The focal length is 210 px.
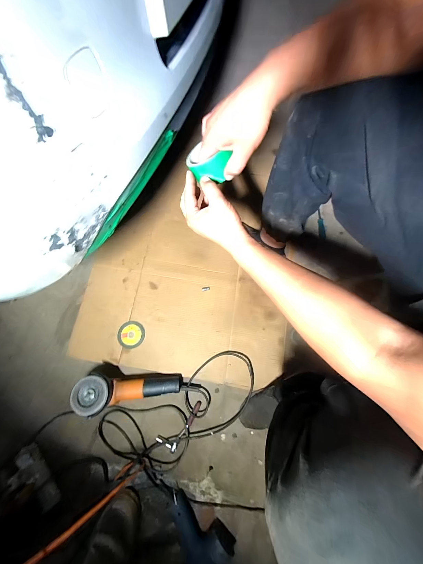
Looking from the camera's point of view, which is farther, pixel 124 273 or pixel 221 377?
pixel 124 273

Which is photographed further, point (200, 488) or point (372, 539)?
point (200, 488)

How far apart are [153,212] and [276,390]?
0.737 meters

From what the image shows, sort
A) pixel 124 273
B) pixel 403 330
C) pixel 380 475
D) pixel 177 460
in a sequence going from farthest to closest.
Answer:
pixel 124 273 → pixel 177 460 → pixel 403 330 → pixel 380 475

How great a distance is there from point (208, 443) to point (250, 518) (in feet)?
0.660

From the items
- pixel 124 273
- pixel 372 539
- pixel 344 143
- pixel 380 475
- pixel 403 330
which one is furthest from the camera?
pixel 124 273

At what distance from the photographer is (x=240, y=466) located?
0.608 meters

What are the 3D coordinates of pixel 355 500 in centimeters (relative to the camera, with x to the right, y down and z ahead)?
(11.0, 16.7, 16.2)

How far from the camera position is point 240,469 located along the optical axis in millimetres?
604

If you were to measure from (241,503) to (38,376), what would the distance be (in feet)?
2.325

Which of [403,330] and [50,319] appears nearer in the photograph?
[403,330]

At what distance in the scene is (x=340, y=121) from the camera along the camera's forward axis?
11.76 inches

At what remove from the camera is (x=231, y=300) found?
73.9 centimetres

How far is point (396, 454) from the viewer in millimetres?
187

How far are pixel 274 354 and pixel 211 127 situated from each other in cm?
63.5

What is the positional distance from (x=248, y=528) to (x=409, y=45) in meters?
0.958

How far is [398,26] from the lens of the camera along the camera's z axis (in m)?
0.213

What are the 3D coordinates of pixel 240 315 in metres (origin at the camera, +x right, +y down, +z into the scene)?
(0.101, 0.114, 0.728)

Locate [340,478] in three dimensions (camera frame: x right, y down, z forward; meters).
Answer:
(0.107, 0.164, 0.176)

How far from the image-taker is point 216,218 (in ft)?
1.150

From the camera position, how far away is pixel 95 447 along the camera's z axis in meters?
0.612

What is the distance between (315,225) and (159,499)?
3.331 feet

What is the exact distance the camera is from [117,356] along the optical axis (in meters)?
0.677
